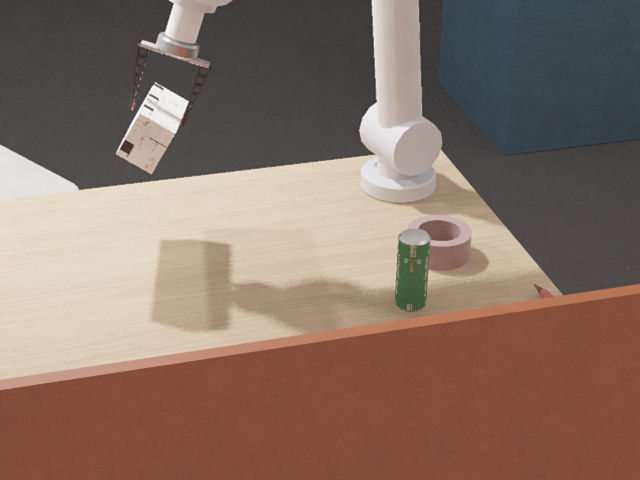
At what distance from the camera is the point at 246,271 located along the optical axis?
9.280 feet

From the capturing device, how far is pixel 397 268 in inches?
106.48

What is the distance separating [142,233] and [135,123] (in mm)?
328

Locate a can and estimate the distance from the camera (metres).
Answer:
(412,269), 2.684 metres

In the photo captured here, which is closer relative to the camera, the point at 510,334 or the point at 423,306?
the point at 510,334

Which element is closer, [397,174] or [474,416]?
[474,416]

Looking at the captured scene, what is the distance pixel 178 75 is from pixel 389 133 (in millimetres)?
2530

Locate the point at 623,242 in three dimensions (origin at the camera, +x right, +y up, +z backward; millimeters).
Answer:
(839, -7, -4542)

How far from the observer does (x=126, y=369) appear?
6.146 ft

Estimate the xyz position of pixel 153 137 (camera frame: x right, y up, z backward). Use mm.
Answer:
(-270, 166, -2665)

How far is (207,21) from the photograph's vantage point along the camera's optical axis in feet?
19.227

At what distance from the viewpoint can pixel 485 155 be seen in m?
4.988

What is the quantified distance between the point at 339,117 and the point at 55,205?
7.445 feet

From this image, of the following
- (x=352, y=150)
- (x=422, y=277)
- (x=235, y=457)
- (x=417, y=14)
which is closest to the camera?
(x=235, y=457)

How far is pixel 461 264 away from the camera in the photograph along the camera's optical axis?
2.860 meters

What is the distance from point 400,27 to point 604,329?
99.5cm

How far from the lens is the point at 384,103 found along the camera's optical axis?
2.994m

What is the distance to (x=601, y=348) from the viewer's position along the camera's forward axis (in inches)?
81.68
